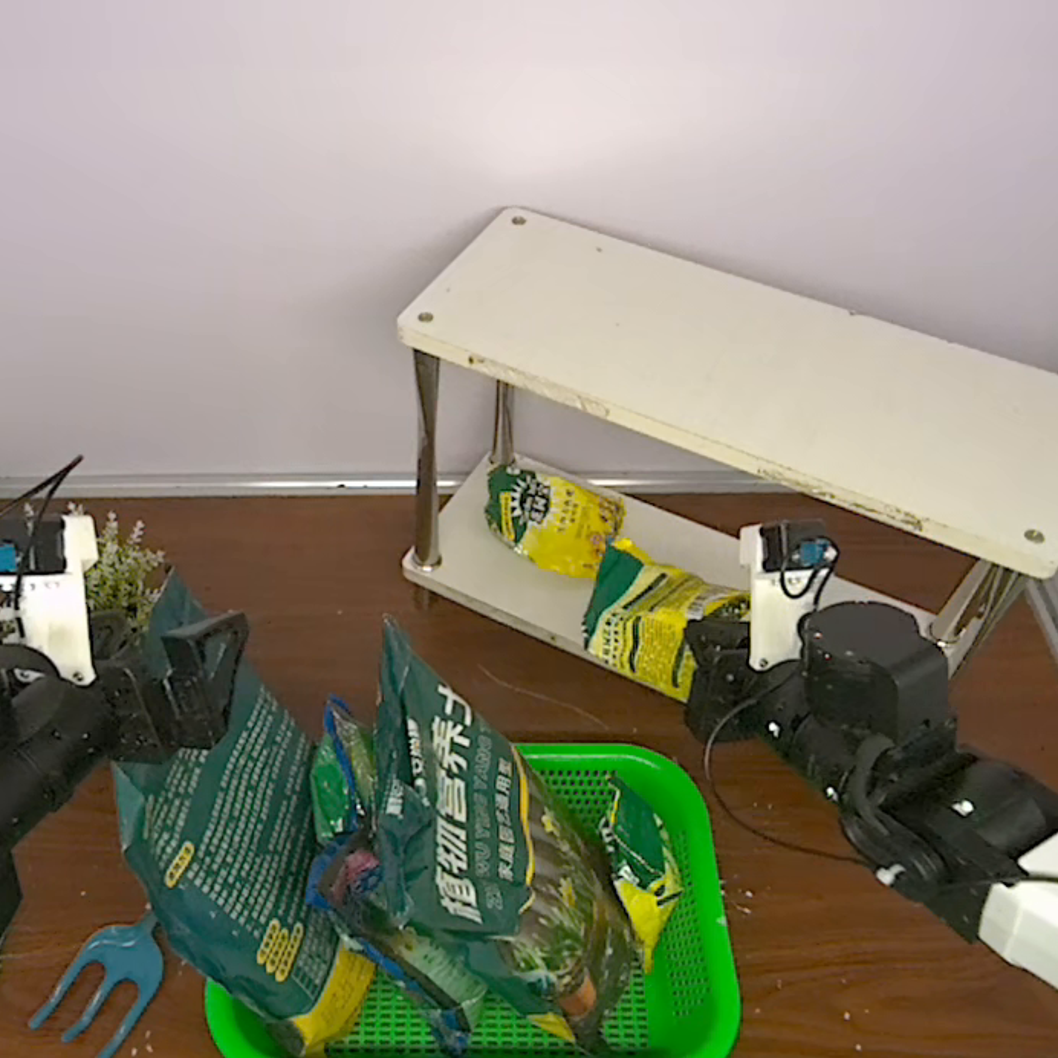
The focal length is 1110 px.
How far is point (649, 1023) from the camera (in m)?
0.858
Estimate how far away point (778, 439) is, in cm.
78.5
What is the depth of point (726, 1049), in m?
0.757
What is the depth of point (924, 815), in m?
0.557
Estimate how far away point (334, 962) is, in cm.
78.5
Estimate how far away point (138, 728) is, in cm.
59.9
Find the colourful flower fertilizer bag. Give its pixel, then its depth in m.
(346, 791), 0.782 m
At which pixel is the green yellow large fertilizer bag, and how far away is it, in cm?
(476, 843), 72.6 cm
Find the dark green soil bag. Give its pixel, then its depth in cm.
(225, 832), 72.6 cm
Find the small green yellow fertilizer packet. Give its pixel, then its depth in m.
(641, 847), 0.849 m
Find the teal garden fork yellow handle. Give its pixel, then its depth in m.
(112, 953), 0.890 m
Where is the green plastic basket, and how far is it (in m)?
(387, 1037), 0.854 m
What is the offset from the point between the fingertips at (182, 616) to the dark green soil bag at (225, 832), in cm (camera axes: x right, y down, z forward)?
2.0, 14.2, 3.7
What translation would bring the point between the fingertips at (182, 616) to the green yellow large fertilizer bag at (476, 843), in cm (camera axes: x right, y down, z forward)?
18.4, 14.9, 3.7
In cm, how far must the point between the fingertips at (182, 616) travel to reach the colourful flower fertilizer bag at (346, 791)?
18.3
